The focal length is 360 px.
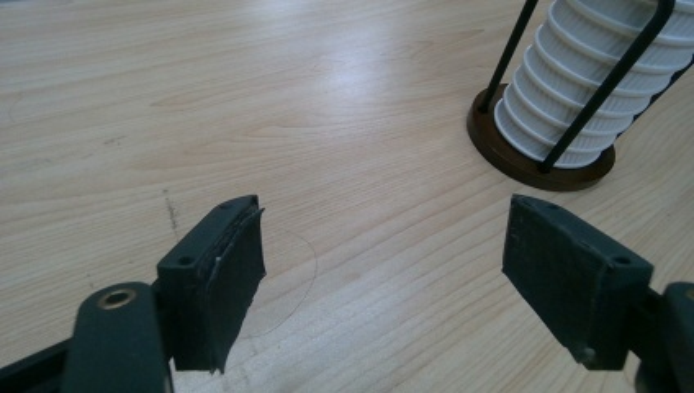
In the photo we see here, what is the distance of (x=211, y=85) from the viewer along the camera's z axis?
10.65 inches

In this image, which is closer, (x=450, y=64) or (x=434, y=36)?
(x=450, y=64)

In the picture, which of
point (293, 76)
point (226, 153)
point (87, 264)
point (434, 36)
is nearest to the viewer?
point (87, 264)

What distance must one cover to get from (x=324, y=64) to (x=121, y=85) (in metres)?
0.156

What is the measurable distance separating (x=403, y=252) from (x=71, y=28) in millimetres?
332

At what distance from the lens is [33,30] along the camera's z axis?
11.45 inches

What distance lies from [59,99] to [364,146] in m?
0.215

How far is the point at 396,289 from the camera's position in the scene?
0.187 metres

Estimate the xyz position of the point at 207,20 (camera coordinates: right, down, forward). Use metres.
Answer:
(-0.130, -0.163, 0.327)

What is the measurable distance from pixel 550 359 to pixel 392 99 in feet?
0.667

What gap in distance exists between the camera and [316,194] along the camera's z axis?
21.9 cm

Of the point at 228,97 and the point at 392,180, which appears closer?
the point at 392,180

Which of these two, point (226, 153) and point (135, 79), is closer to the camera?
point (226, 153)

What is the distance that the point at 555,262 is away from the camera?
7.9cm

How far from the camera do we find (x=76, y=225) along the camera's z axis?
190mm

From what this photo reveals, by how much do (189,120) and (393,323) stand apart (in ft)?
0.622

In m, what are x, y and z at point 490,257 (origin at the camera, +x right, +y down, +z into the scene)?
(0.082, 0.035, 0.204)

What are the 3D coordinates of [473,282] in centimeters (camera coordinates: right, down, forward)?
(6.9, 4.7, 19.4)

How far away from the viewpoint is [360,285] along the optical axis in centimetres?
18.6

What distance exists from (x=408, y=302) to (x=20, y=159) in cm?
24.2

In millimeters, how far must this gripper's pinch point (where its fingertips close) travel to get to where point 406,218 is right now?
105

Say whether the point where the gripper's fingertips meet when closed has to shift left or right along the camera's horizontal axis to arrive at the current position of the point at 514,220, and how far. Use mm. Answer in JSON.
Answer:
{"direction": "right", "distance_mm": 35}

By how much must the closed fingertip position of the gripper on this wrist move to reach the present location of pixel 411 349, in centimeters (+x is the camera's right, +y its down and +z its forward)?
(2.1, 6.5, 5.5)

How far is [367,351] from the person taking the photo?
0.546 feet

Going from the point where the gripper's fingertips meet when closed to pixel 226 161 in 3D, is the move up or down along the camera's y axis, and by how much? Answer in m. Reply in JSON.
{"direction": "up", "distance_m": 0.030}

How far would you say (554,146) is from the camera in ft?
0.747

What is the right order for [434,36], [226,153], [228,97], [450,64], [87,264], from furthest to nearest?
[434,36] → [450,64] → [228,97] → [226,153] → [87,264]
